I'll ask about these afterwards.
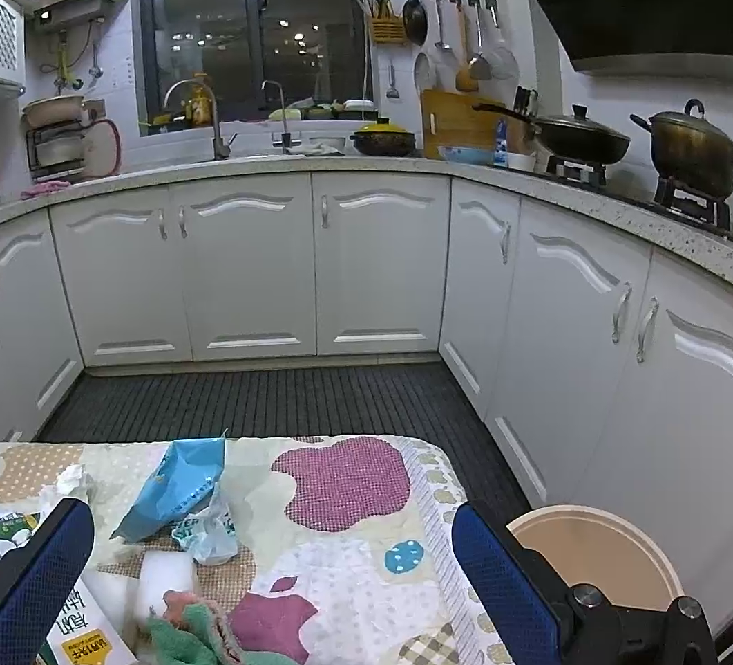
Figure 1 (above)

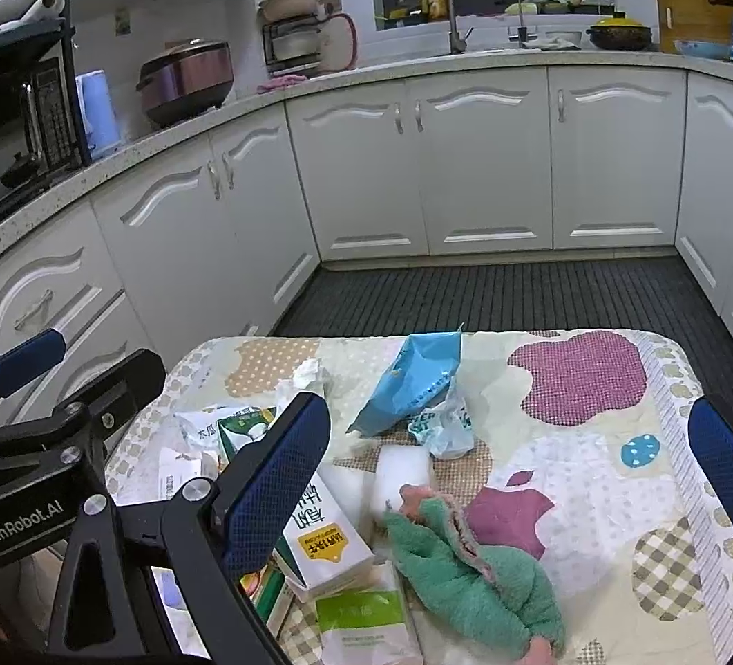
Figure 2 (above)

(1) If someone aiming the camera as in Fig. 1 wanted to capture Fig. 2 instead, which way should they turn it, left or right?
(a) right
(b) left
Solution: b
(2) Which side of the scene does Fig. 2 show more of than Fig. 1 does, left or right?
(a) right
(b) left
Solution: b
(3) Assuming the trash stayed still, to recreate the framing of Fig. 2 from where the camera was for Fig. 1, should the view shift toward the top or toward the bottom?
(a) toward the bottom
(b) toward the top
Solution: a
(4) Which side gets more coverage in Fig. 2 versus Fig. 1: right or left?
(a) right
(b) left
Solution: b
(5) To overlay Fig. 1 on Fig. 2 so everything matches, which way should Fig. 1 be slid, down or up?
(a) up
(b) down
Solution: a
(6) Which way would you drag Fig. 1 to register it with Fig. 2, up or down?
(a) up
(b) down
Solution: a
